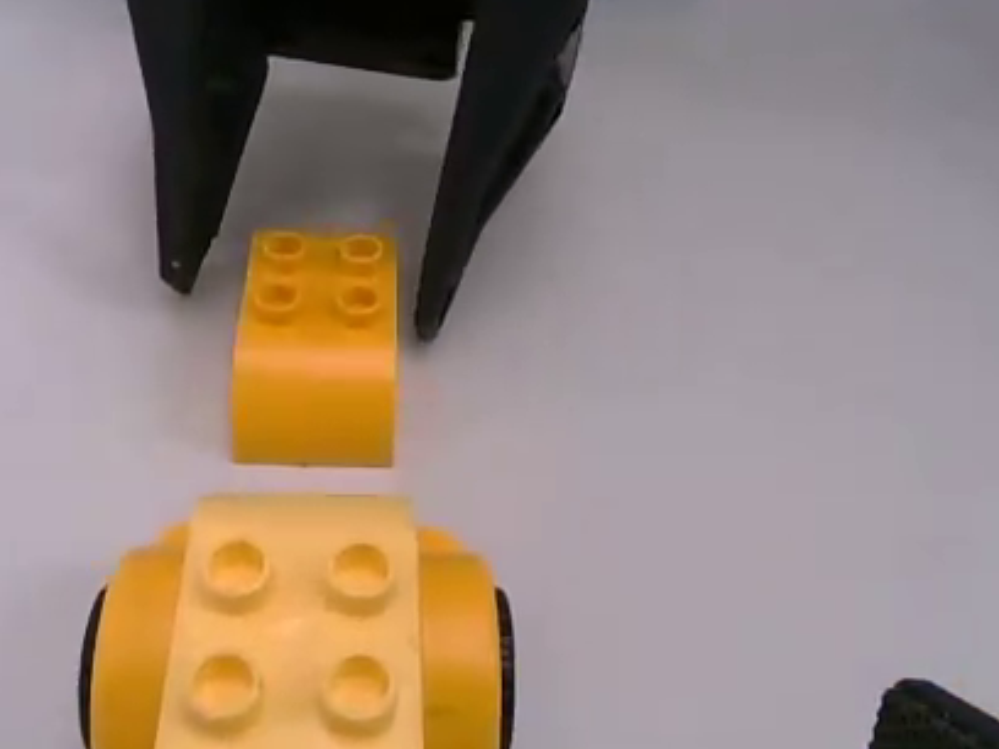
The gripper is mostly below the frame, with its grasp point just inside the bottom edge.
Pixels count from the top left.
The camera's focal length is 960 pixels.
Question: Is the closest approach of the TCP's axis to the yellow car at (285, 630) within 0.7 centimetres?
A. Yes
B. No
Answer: B

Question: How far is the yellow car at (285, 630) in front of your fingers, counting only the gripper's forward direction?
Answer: 2.8 centimetres

